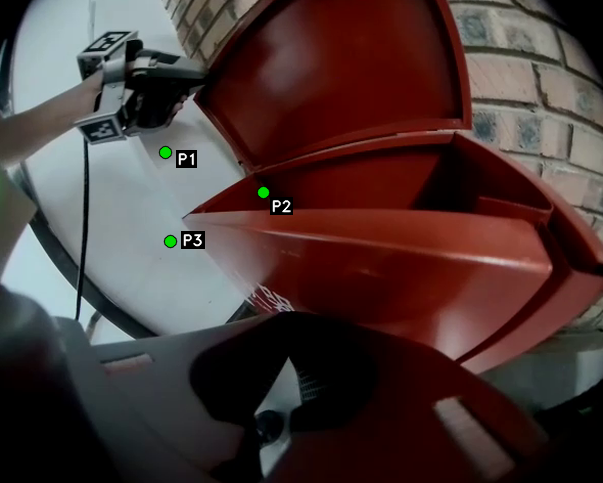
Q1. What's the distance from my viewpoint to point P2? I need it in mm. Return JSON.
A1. {"result_mm": 326}

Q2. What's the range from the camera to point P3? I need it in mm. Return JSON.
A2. {"result_mm": 333}

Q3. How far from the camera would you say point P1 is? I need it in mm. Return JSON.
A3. {"result_mm": 251}

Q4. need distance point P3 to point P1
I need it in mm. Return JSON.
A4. {"result_mm": 228}

